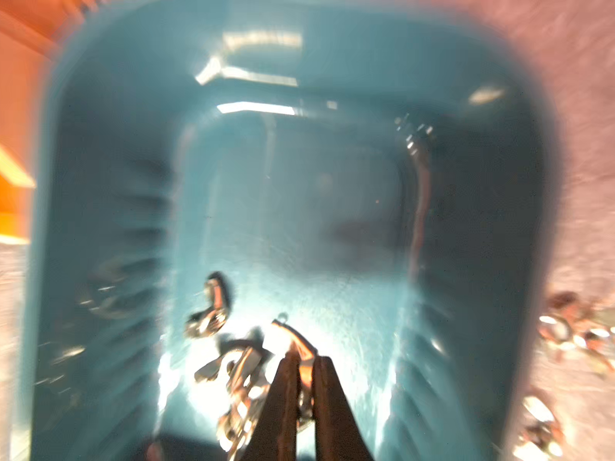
Depth-wise, which is further back, the spot at pixel (492,296) or the wing nut at pixel (291,336)? Answer in a sentence. Looking at the spot at pixel (492,296) and the wing nut at pixel (291,336), the one further back is the wing nut at pixel (291,336).
How far does the spot at pixel (359,286) lie from the point of view of this shot in cm? Answer in a sentence. The depth of the spot at pixel (359,286) is 14.9 cm.
Find the depth of the spot at pixel (595,317). Give it in cm. Answer in a sentence. In this image, the depth of the spot at pixel (595,317) is roughly 14.4 cm.
How far off is the spot at pixel (178,356) from whoever took this picture in cm? Answer in a sentence. The depth of the spot at pixel (178,356) is 15.2 cm.
